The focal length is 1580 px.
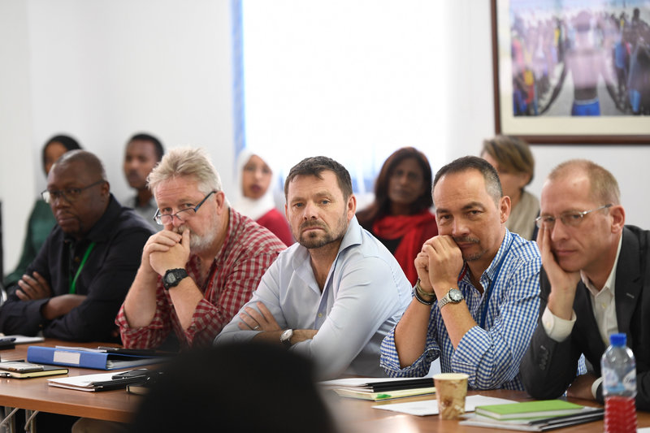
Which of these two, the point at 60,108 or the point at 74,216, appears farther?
the point at 60,108

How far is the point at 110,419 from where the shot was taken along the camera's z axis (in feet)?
13.6

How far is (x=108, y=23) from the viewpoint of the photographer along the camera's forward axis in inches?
506

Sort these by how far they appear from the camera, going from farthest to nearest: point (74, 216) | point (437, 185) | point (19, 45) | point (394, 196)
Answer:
point (19, 45), point (394, 196), point (74, 216), point (437, 185)

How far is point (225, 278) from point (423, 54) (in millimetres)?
4375

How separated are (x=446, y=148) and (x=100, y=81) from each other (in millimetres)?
3719

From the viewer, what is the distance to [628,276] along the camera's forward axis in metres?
4.01

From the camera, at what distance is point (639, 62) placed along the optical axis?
29.2ft

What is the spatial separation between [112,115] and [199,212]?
21.5 ft

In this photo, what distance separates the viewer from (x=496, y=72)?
9719mm

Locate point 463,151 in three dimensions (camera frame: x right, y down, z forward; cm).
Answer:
(89, -42, 1013)

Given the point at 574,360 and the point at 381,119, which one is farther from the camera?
the point at 381,119

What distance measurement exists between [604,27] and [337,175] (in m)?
3.73

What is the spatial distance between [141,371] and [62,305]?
2.28m

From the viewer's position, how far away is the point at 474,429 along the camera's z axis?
136 inches

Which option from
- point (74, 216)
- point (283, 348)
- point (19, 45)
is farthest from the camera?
point (19, 45)

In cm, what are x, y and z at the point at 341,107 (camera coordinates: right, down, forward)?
(12, -77, 1114)

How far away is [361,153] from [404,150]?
1679 mm

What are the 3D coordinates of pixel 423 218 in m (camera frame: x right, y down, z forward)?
(0.56, 0.01, 8.98)

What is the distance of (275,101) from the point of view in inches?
457

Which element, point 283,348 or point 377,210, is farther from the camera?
point 377,210

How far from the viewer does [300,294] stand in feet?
18.9

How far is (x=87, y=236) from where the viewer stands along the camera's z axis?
24.6ft
